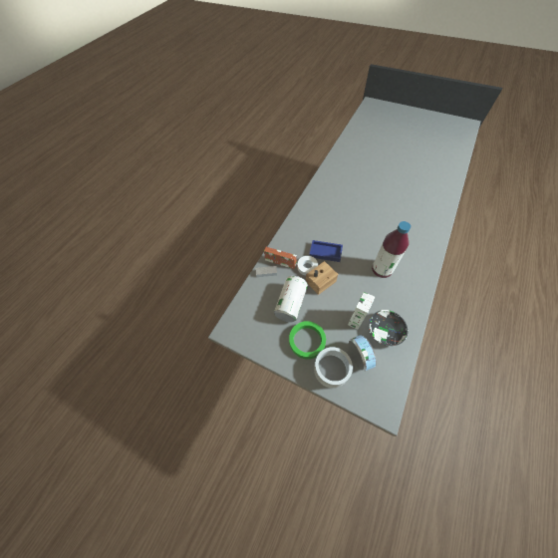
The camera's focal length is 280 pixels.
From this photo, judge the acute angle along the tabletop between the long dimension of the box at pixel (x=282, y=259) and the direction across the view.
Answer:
21°
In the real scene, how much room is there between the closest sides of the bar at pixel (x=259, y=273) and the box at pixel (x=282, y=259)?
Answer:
0.7 inches
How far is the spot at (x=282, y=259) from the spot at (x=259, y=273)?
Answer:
3.3 inches
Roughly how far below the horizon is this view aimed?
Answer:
59°
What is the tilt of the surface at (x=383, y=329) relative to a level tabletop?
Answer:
1°
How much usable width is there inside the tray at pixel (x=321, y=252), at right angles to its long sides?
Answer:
1.9 inches
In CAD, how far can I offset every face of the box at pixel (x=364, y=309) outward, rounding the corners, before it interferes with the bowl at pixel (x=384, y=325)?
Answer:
0.6 inches
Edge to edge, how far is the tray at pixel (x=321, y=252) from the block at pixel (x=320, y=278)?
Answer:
1.4 inches
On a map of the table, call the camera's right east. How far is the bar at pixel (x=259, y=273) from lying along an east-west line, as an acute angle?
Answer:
5°
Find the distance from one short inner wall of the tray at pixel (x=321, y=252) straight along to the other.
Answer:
3.6 inches
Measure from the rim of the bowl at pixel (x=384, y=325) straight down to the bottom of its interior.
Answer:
0.9 inches
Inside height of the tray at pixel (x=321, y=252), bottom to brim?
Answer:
0.5 inches
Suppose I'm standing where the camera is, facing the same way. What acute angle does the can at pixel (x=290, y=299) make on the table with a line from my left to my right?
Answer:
72°
